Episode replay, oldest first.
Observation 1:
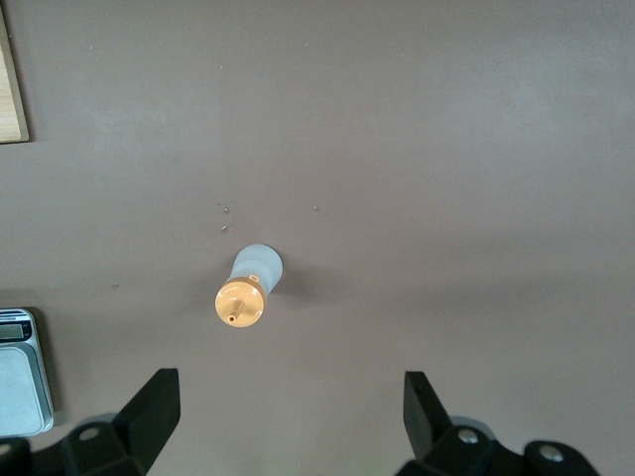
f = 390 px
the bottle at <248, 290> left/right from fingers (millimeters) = 60 left
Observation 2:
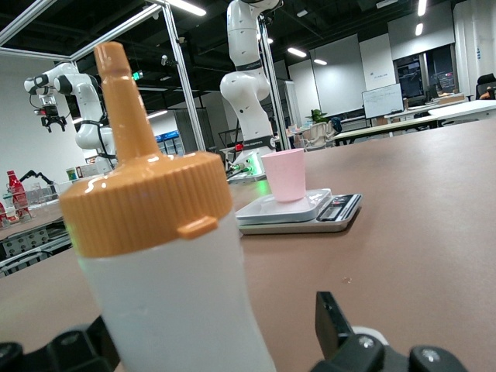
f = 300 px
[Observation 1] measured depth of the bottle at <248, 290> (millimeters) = 395
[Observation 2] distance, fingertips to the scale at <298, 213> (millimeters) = 301
